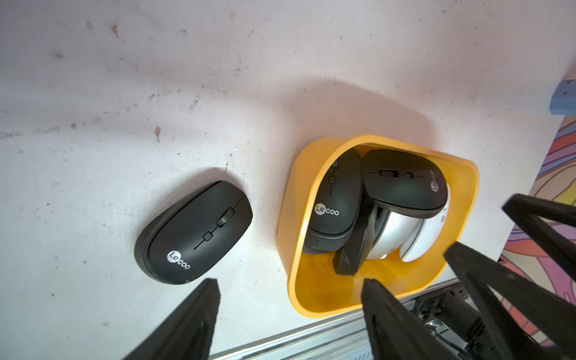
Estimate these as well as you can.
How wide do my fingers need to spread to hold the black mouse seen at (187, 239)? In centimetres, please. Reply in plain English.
My estimate is 5.9 centimeters.

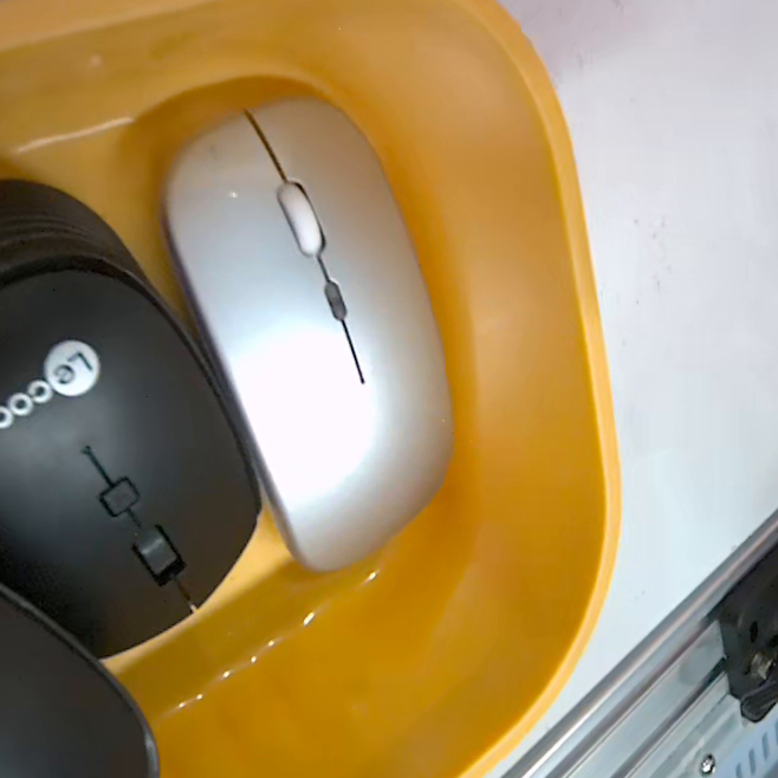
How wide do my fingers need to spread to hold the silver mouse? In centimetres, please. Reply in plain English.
My estimate is 5.3 centimeters.

